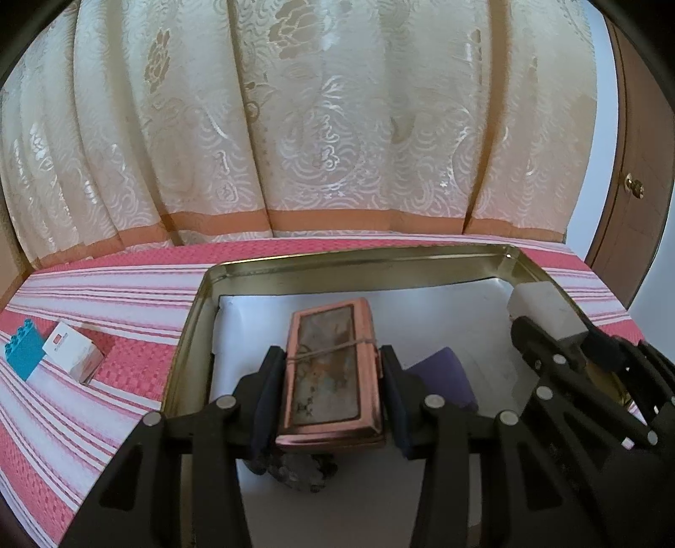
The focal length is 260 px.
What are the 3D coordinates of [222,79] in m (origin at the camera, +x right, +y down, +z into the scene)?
(-0.112, -0.218, 0.184)

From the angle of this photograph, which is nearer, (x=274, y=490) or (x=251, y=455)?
(x=251, y=455)

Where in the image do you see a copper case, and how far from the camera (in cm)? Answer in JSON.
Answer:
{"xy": [331, 371], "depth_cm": 10.4}

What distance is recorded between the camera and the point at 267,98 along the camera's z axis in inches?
8.66

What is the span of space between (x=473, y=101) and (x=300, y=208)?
255 millimetres

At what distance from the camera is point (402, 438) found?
0.070 m

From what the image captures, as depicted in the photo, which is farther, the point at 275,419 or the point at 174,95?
the point at 174,95

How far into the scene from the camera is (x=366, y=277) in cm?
21.6

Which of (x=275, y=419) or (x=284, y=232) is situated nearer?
(x=275, y=419)

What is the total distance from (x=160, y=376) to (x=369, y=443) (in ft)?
0.544

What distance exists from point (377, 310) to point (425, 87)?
25.5 centimetres

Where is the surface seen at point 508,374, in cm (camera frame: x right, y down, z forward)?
(13.4, 6.5, 15.2)

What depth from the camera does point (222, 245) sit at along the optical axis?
30.9cm

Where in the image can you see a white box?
[74, 354]

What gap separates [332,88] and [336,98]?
12 millimetres

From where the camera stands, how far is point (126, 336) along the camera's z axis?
188 mm

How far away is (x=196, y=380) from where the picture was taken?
13.4 centimetres

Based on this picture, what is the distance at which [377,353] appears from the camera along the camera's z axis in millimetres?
113

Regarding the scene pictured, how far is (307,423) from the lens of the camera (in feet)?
0.284
